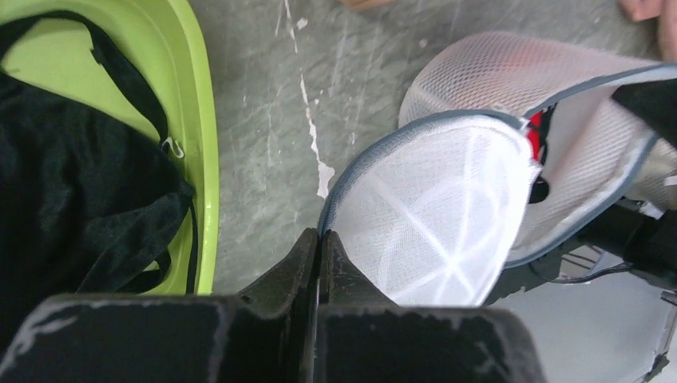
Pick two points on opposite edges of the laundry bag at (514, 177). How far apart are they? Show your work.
Physical span ≈ 19.0 cm
Edges: (446, 49), (552, 248)
Apparent span = √((552 - 446)² + (248 - 49)²) = 225 px
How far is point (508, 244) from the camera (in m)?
0.215
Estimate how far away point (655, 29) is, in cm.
41.0
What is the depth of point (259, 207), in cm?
30.4
